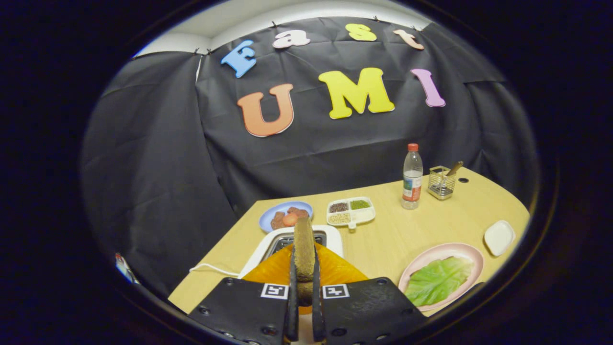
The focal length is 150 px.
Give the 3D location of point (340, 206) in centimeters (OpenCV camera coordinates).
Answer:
(10.6, 13.4, 54.7)

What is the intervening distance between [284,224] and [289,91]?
735 mm

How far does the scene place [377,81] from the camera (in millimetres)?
642

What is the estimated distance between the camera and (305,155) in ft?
2.597

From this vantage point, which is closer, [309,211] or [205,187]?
[309,211]

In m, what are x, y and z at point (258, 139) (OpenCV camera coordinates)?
(-0.284, -0.220, 0.779)

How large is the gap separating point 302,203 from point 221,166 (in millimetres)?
553

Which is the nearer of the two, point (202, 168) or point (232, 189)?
point (202, 168)

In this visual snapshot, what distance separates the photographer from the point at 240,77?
0.680m

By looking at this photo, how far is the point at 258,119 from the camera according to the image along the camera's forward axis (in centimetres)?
74.9

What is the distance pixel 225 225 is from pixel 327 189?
65.3 centimetres

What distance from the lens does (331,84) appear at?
0.679 metres

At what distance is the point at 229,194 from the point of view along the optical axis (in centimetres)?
83.1

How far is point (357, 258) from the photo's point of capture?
0.305m

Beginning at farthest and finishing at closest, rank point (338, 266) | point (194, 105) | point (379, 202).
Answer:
point (194, 105)
point (379, 202)
point (338, 266)

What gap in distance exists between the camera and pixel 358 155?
0.771 meters

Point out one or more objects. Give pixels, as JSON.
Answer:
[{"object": "bread slice", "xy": [303, 249]}]

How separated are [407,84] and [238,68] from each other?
103.4 cm
